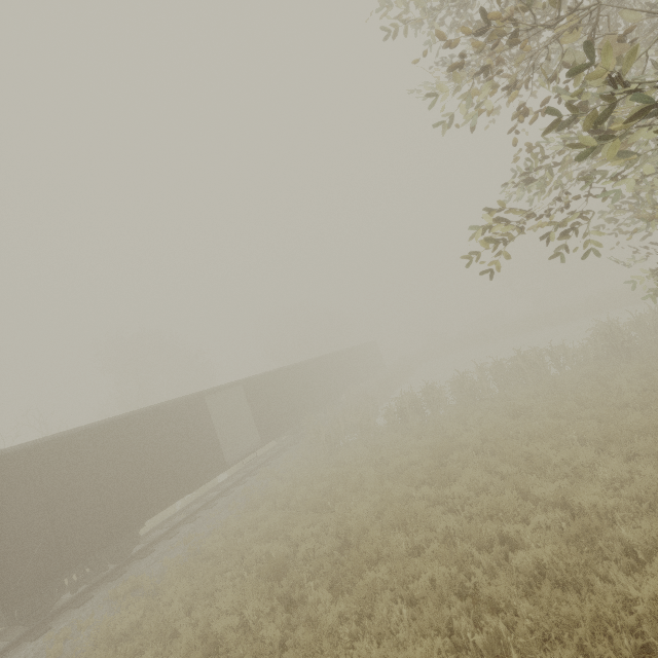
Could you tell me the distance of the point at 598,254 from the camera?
189 inches

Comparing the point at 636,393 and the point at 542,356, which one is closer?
the point at 636,393

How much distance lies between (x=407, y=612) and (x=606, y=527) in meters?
3.49

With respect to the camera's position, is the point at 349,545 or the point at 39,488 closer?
the point at 349,545

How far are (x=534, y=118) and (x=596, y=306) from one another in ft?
111

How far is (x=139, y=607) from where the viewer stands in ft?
27.9

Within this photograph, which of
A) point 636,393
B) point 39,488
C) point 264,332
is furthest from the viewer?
point 264,332

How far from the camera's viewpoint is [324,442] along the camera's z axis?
17547 millimetres

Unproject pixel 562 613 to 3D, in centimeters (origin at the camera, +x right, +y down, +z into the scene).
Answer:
(295, 358, 415)

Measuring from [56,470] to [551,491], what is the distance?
13.0 metres

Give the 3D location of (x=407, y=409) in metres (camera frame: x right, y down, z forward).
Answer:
(4.22, 4.34, 17.67)

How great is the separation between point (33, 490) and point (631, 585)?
523 inches

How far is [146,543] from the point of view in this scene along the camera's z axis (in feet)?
42.0

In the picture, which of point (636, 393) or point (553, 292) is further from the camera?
point (553, 292)

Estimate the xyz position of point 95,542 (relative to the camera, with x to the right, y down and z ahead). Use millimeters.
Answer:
(-7076, 6454, 9953)

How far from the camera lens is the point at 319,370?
2642cm

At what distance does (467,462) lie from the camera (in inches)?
391

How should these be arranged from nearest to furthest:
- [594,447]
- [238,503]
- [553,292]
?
1. [594,447]
2. [238,503]
3. [553,292]

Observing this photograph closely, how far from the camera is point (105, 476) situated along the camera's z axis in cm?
1084

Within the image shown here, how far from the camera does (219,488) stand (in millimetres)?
16766

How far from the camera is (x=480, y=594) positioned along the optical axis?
5449mm
